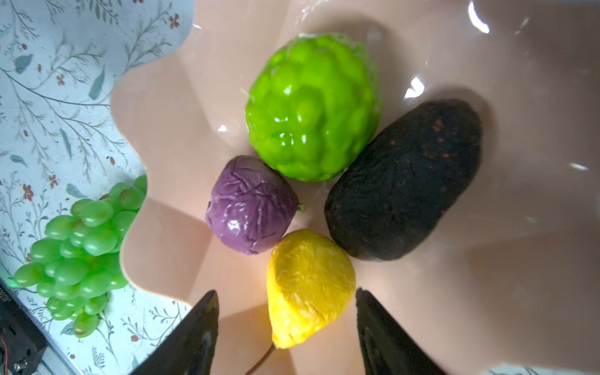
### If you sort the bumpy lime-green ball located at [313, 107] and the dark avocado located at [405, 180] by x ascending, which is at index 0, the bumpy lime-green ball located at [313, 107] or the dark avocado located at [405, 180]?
the bumpy lime-green ball

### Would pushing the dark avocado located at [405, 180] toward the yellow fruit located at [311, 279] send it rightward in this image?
no

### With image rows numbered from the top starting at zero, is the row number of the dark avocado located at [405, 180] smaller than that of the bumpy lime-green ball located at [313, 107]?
no

